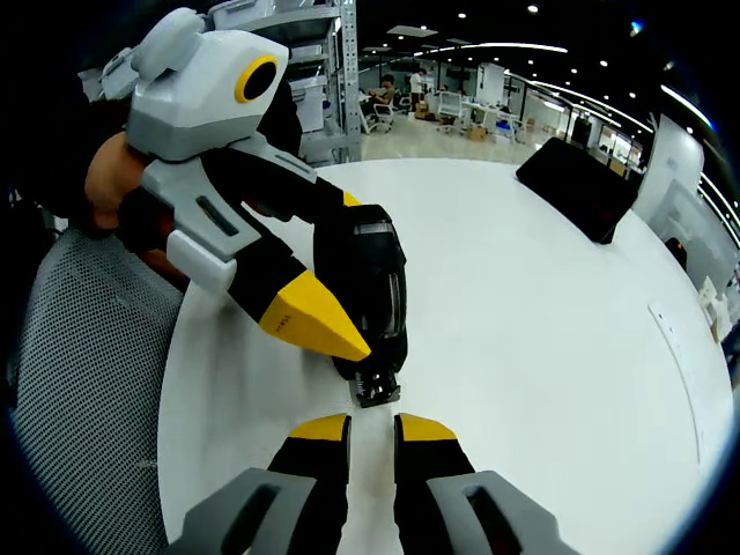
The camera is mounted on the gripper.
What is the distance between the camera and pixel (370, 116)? 358.2 centimeters from the camera.
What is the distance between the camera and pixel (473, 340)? 17.4 centimeters from the camera.
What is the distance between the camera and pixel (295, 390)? 15.4 centimeters from the camera.
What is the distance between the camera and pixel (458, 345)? 17.3 centimeters from the camera.
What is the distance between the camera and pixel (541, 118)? 321.7 centimeters from the camera.
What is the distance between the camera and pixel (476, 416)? 13.6 centimeters from the camera.
